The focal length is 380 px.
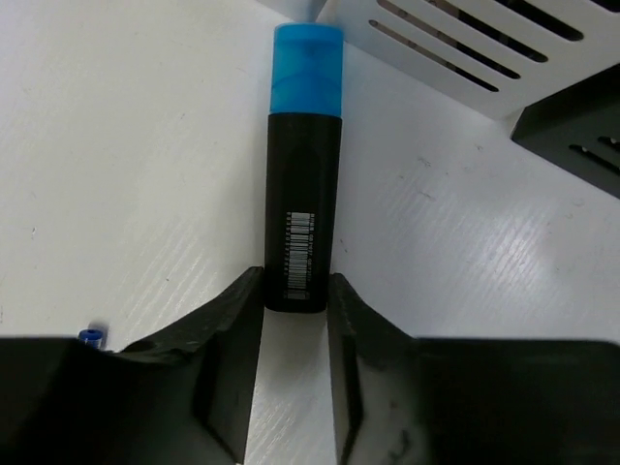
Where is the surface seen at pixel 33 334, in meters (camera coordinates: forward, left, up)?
(0.153, 0.112, -0.040)

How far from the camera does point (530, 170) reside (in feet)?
0.494

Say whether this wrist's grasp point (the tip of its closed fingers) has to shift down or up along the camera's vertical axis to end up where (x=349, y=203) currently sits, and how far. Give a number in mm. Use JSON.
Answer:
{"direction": "up", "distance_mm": 29}

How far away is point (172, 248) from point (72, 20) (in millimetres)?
96

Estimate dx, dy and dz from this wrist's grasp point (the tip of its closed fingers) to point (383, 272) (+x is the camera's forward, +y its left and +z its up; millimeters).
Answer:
(3, -35, 2)

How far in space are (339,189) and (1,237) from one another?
0.447ft

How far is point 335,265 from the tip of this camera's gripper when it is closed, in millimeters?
17

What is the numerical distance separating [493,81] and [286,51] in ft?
0.232

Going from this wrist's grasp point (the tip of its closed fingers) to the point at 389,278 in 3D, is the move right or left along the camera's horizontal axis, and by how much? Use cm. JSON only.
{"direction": "right", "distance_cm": 3.8}

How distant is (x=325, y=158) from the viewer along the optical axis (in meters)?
0.135

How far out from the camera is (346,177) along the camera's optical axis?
0.493 ft

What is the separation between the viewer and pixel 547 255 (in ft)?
0.500

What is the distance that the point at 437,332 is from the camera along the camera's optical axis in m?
0.154

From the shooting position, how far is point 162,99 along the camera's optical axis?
0.485ft

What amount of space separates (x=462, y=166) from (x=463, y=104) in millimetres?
24

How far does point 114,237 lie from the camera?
0.151m

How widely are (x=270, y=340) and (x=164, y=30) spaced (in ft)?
0.423

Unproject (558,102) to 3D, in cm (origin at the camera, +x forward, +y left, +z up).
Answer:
(12.3, -8.1, 4.4)

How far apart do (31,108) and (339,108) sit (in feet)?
0.396

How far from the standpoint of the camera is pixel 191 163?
0.149 m

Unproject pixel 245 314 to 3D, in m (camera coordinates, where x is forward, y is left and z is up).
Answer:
(0.103, 0.017, -0.021)

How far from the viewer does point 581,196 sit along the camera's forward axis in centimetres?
15.1
